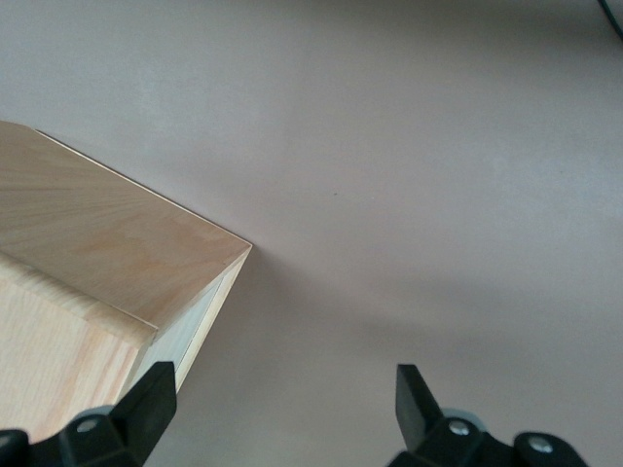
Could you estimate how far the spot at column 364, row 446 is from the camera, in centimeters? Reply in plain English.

The distance from the camera to the spot at column 364, row 446 is 57.2 centimeters.

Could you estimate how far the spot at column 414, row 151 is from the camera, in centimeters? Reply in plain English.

The distance from the camera to the spot at column 414, row 151 is 48.7 centimeters.

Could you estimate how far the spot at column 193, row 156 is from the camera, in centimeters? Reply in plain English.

The distance from the camera to the spot at column 193, row 156 is 50.0 centimeters.

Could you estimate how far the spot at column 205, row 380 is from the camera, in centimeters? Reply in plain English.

The distance from the camera to the spot at column 205, row 380 is 57.7 centimeters.

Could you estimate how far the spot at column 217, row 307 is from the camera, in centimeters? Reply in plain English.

The distance from the camera to the spot at column 217, row 307 is 55.3 centimeters.

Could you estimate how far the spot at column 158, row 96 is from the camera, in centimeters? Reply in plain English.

The distance from the camera to the spot at column 158, row 96 is 49.2 centimeters.

